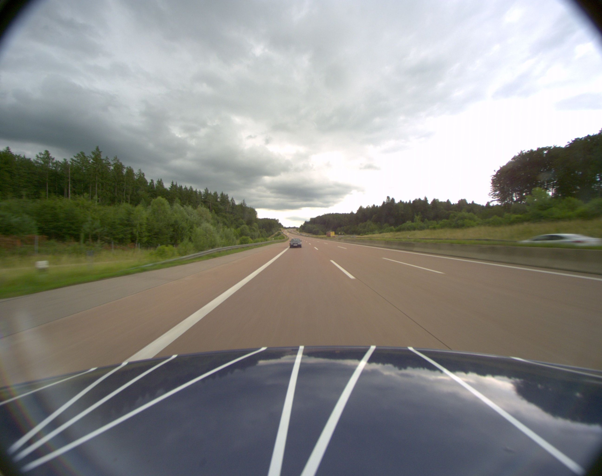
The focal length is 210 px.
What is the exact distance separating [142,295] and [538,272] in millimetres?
14544

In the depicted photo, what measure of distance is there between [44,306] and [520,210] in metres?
98.5

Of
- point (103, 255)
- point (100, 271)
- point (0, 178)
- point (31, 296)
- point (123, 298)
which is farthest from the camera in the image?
point (0, 178)

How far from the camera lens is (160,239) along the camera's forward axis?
42.9 meters

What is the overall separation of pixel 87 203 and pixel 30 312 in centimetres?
5520

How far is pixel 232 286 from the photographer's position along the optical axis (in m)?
7.47

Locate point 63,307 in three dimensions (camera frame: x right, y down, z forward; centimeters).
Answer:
(-643, 179, 568)

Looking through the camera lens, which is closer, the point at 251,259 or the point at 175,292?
the point at 175,292

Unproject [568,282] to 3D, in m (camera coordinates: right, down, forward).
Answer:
(8.49, 1.35, 6.73)

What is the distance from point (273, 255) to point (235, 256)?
11.4 ft

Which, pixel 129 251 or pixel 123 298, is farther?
pixel 129 251

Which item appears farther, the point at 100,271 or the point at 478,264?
the point at 478,264

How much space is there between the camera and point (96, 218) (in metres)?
33.6

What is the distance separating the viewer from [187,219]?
190 ft

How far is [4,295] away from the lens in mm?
6766

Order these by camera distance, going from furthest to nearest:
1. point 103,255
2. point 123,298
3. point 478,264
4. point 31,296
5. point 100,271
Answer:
point 103,255
point 478,264
point 100,271
point 31,296
point 123,298

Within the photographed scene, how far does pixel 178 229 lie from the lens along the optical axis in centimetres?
4997

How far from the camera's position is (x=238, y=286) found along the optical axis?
736 centimetres

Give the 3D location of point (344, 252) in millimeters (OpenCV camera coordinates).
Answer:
(4235, 1187, 21164)

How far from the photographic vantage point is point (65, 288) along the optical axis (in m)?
7.80

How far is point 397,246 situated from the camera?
22.5m

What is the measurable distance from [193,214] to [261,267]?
188ft

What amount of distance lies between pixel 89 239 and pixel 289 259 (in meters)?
35.7
